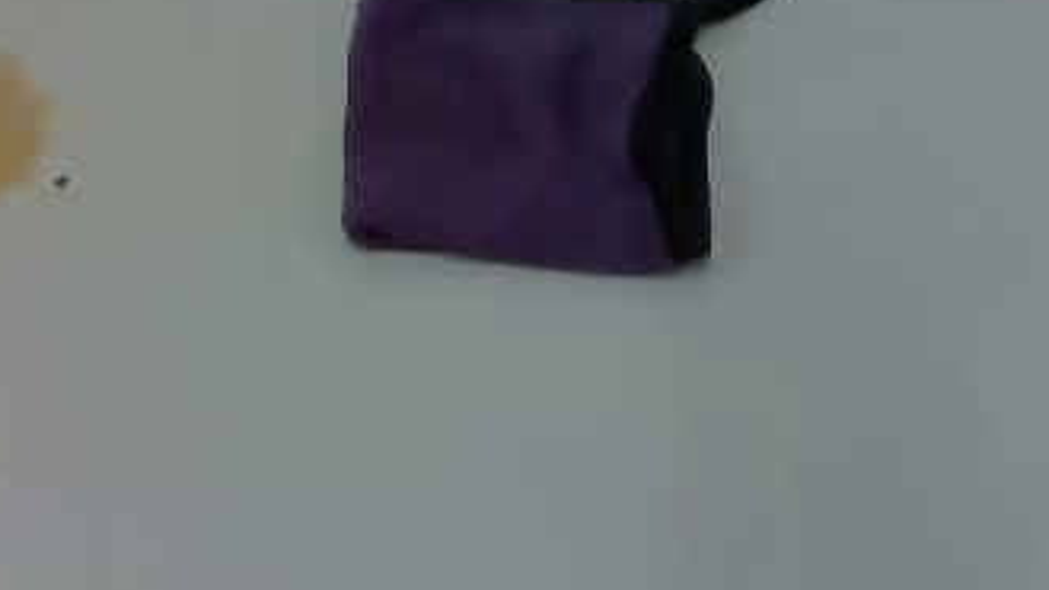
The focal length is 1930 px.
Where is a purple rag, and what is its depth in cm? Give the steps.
Pixel: (527, 97)
Endpoints: (349, 101), (710, 114)
Size in pixels = √((710 - 349)² + (114 - 101)²) = 361 px
Real size ≈ 11.3 cm
Distance from the camera = focal length · real size / size in pixels = 1930 · 11.3 / 361 = 60.4 cm
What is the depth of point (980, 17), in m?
0.638
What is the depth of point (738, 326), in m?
0.575
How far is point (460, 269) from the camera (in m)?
0.584
